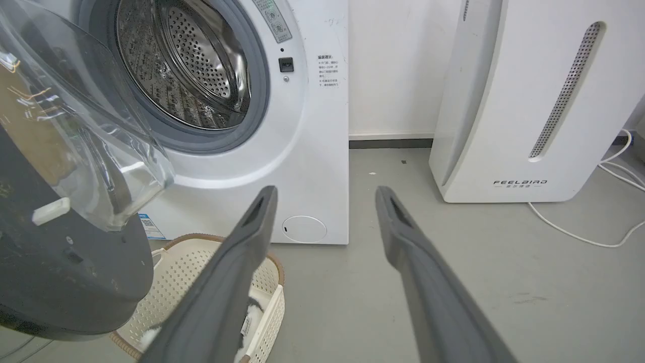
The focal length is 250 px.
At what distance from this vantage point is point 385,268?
62.9 centimetres

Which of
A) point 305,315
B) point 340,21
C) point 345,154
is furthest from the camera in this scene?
point 305,315

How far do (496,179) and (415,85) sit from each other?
1.358ft

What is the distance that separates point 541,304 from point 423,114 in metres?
0.672

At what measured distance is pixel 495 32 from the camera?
0.475m

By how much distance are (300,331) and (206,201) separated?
36.6 centimetres

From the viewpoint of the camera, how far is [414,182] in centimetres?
87.0

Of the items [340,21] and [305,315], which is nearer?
[340,21]

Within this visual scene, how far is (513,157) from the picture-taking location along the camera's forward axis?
619 mm

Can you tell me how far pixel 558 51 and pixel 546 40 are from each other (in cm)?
3.6

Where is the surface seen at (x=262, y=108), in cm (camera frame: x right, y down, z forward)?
(-10.5, -12.7, 44.8)

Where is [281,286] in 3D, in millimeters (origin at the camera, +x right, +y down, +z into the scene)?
(-72, 195, 449)

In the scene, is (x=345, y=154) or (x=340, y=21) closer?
(x=340, y=21)

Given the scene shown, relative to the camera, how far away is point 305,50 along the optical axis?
14.34 inches

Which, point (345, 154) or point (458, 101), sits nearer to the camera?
point (345, 154)

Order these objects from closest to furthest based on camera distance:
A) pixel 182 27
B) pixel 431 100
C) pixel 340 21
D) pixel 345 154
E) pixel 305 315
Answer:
pixel 340 21 → pixel 345 154 → pixel 305 315 → pixel 182 27 → pixel 431 100

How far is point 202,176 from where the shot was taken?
1.858 feet

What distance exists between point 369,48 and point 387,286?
723mm

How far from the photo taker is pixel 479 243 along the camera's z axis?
65.6 cm

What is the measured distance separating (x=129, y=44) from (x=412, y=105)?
852 millimetres

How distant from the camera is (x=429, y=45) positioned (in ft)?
2.589

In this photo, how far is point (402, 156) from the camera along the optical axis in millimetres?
998

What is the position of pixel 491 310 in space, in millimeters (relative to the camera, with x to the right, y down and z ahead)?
(371, 287, 523)
